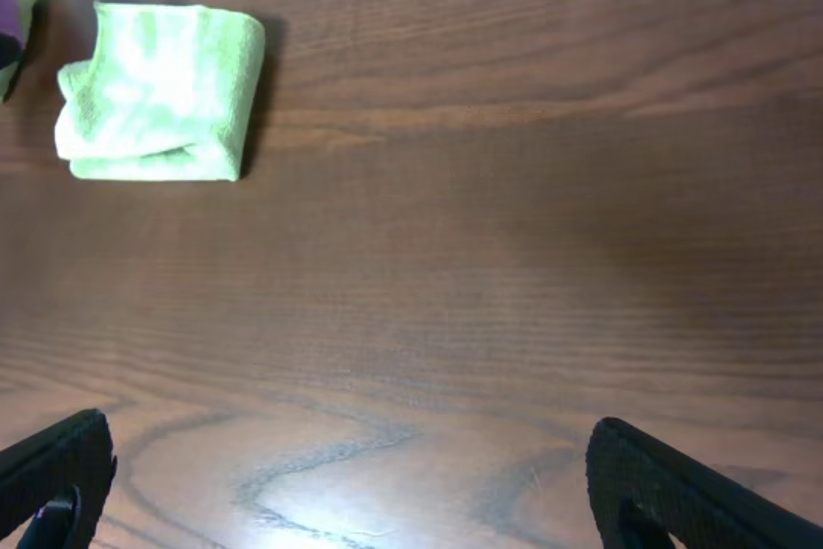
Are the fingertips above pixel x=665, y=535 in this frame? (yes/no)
yes
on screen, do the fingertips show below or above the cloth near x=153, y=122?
below
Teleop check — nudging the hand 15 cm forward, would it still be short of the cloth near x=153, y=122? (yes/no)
yes
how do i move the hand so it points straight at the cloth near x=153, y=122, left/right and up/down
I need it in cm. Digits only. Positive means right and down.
-13.4, -2.4
